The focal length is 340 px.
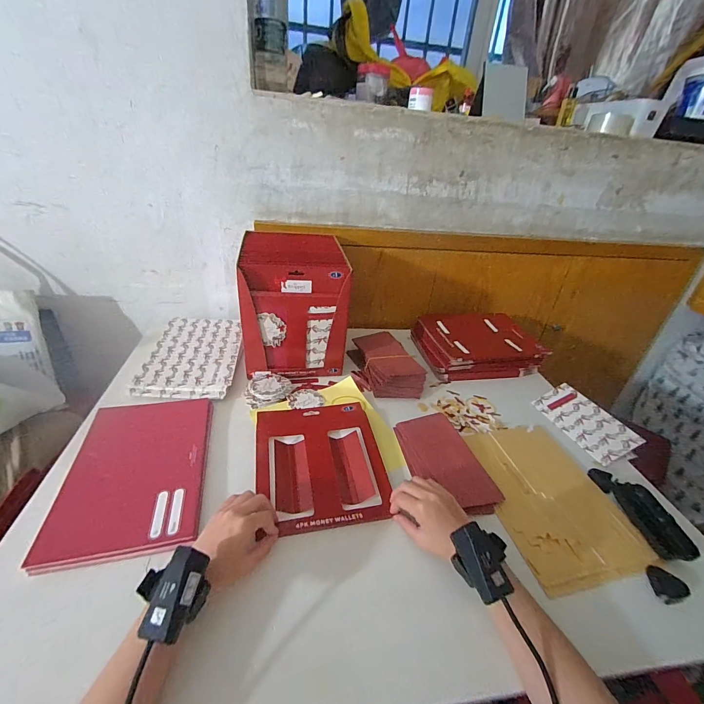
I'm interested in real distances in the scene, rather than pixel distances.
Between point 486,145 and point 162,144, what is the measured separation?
71.1 cm

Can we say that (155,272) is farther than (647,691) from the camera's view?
Yes

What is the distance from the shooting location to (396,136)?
76.2 centimetres

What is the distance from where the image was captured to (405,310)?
3.204 feet

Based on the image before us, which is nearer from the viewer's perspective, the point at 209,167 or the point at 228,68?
the point at 228,68

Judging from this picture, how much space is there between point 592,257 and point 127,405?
1.24 meters

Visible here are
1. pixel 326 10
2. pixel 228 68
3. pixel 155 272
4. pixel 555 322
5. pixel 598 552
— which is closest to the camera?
pixel 598 552

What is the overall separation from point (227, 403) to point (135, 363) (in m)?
0.22

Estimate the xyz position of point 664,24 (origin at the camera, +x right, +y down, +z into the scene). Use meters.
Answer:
(1.109, -1.161, 1.220)

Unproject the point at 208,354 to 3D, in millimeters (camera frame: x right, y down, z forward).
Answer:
(-308, 6, 742)

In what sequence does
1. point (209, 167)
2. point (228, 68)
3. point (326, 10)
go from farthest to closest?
point (326, 10)
point (209, 167)
point (228, 68)

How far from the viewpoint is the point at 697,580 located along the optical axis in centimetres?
43.8

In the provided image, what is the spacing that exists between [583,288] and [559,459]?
743 millimetres

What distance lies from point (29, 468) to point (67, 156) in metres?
0.61

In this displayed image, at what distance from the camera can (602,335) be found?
4.090 feet

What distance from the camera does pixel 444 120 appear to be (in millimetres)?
760

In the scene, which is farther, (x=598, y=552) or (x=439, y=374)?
(x=439, y=374)

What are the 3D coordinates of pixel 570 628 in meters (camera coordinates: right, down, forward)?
(0.252, 0.319, 0.396)

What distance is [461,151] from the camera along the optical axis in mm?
802

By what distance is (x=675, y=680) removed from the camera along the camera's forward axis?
545 mm

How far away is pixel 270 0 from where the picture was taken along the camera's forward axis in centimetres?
62.4

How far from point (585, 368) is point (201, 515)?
4.503 ft

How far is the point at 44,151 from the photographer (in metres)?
0.68
